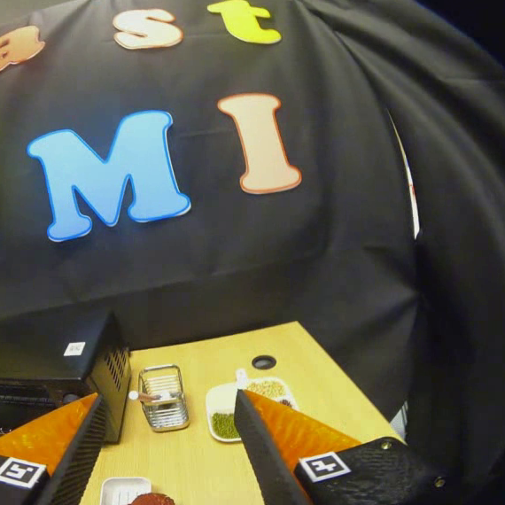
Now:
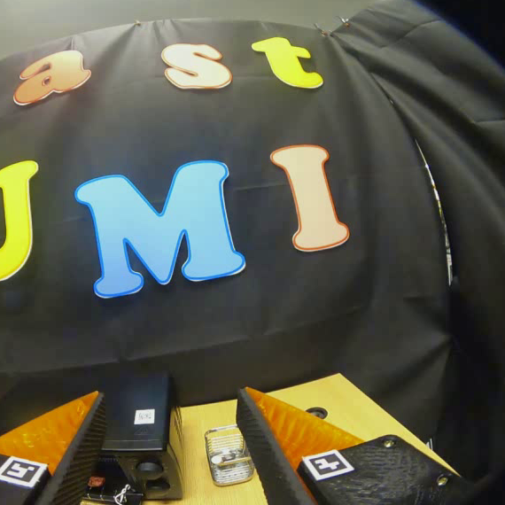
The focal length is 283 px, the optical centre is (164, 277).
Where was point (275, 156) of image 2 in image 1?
[223, 104]
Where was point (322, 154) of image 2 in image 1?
[273, 102]
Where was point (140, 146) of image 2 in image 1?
[88, 103]
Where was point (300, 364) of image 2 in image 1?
[252, 310]
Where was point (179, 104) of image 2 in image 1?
[127, 63]
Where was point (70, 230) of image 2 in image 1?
[24, 183]
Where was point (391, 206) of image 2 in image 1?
[350, 155]
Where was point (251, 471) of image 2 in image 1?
[190, 421]
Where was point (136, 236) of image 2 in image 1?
[84, 183]
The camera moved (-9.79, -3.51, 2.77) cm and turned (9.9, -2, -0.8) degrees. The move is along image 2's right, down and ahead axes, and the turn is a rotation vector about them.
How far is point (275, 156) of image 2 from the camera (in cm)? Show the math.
Same point in image 1: (223, 104)
Lens distortion: too large to triangulate
Estimated depth ≈ 55.3 cm
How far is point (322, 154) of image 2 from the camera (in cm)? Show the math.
Same point in image 1: (273, 102)
Lens distortion: too large to triangulate
Estimated depth ≈ 54.4 cm
